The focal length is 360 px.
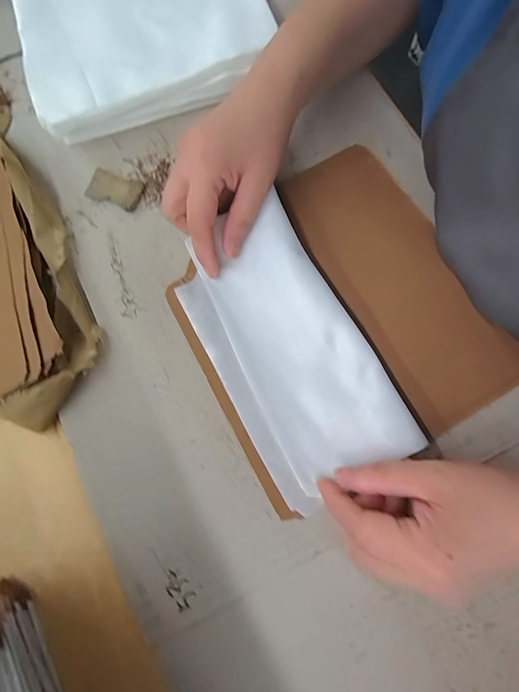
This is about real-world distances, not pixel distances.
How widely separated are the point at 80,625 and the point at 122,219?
30.7 centimetres

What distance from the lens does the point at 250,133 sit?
24.9 centimetres

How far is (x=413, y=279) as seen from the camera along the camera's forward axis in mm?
309

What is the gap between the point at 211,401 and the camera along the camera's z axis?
0.906 feet

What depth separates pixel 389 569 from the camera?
0.202 meters

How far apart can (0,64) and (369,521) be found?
20.37 inches

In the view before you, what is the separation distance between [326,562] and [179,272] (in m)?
0.245

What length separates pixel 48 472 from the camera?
0.271 metres

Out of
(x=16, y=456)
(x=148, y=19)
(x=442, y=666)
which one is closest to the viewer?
(x=442, y=666)

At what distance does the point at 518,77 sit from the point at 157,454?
1.037 feet

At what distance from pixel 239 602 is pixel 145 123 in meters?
0.401

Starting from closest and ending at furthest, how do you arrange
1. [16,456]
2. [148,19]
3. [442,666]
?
[442,666] < [16,456] < [148,19]

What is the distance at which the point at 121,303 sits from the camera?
0.297 metres

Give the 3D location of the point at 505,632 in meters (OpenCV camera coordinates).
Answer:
(0.160, 0.187, 0.236)

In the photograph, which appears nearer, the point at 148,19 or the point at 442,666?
the point at 442,666

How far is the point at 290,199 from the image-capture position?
0.318 m

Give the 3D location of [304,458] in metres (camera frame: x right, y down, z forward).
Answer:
(0.032, 0.081, 0.261)

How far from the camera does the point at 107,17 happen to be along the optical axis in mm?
317

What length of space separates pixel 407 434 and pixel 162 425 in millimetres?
178

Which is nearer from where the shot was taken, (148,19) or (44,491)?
(44,491)

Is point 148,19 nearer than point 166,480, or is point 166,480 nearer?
point 166,480

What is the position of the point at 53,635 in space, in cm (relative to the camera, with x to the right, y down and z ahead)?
(-13.7, 19.4, 24.2)

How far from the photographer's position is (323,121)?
1.068 ft
